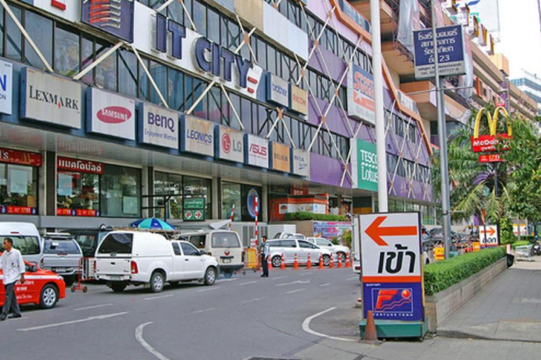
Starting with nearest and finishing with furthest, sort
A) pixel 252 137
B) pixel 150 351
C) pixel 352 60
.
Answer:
pixel 150 351 < pixel 252 137 < pixel 352 60

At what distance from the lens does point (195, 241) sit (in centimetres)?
2748

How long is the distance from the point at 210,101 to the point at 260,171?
6236 millimetres

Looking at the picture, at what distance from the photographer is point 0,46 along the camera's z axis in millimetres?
22362

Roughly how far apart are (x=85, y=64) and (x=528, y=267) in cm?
2161

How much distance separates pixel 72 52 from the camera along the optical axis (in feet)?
83.3

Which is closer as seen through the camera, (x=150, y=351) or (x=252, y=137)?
(x=150, y=351)

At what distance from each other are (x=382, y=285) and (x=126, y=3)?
65.6 ft

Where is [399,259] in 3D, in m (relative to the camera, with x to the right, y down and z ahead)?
(2.29, 1.41, 11.35)

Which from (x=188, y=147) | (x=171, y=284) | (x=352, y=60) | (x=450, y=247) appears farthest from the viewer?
(x=352, y=60)

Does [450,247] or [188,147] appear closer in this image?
[450,247]

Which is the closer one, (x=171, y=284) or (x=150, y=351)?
(x=150, y=351)

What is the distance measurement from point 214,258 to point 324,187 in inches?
1062

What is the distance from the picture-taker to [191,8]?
33067mm

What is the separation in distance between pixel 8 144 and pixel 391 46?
160 feet

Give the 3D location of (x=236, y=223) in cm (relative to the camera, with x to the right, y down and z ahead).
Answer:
(-218, 277, 4059)

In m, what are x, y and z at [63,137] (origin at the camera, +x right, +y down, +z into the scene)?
(-8.04, -1.65, 24.91)

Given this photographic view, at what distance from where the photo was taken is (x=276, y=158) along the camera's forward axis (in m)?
39.2

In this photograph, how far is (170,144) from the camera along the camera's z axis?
2966 centimetres

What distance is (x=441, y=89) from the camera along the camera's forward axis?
20.4m

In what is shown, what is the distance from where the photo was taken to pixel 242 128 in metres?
36.3

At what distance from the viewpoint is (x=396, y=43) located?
209ft

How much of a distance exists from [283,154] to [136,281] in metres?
21.2
